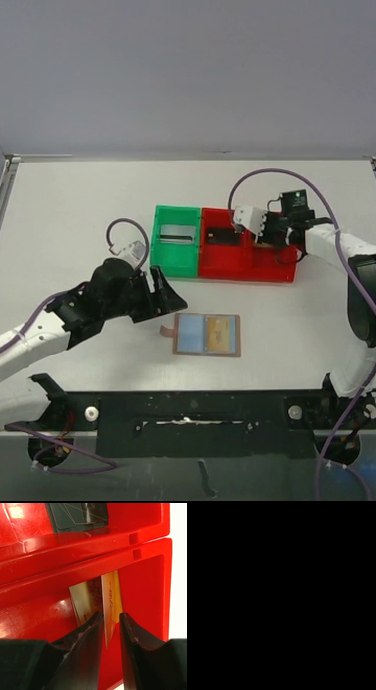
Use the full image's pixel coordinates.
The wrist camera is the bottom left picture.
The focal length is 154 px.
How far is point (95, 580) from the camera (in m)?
0.17
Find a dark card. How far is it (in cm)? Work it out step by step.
Pixel: (78, 514)
Opposite edges: (50, 517), (108, 517)
Span in the image = 108 - 50 = 58 px
Real span ≈ 5.6 cm
Depth = focal length · real span / span in the image = 154 · 5.6 / 58 = 14.9 cm
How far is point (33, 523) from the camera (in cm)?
12.7
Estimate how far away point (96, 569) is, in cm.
8.8
